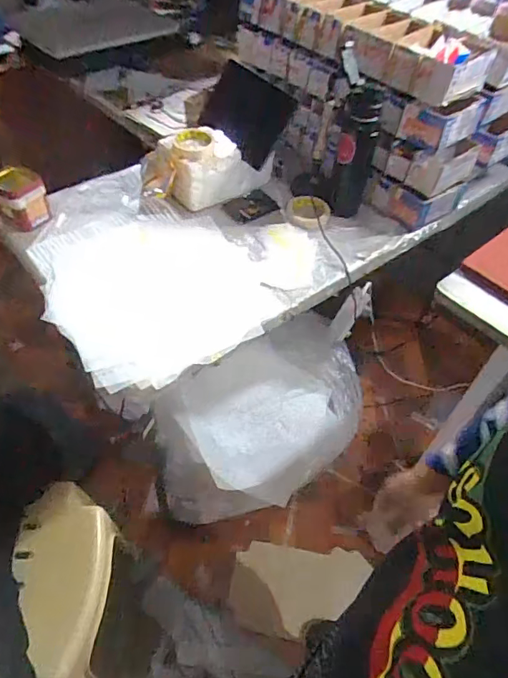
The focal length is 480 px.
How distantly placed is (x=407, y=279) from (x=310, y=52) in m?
0.81

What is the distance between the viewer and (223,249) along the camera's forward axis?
1.06 m

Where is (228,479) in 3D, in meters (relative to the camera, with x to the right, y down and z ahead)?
(-0.053, 0.287, 0.973)

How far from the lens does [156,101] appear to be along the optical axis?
1493 mm

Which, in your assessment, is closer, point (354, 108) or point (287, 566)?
point (354, 108)

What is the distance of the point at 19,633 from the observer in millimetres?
826

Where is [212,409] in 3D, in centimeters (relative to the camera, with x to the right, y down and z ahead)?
(-9.7, 16.4, 111.0)

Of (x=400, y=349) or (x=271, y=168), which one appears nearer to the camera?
(x=271, y=168)

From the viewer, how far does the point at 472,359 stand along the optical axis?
68.47 inches

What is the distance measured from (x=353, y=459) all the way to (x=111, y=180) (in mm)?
1117

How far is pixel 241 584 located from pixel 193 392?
24.14 inches

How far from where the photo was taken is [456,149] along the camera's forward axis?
1022mm

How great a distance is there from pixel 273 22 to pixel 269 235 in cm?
51.3

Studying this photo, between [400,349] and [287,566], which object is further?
[400,349]

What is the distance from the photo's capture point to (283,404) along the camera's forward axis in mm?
1146

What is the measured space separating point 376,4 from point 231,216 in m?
0.60

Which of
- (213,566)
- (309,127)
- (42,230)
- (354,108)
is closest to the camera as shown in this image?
(354,108)

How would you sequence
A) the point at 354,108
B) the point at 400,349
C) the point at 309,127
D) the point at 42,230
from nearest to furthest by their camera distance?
the point at 354,108, the point at 42,230, the point at 309,127, the point at 400,349

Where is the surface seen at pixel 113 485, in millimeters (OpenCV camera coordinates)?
(-399, 415, 1351)

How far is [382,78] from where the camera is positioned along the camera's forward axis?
0.96 metres

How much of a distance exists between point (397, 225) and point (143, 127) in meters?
0.86

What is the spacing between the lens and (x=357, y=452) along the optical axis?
62.70 inches

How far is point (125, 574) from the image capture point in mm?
1308
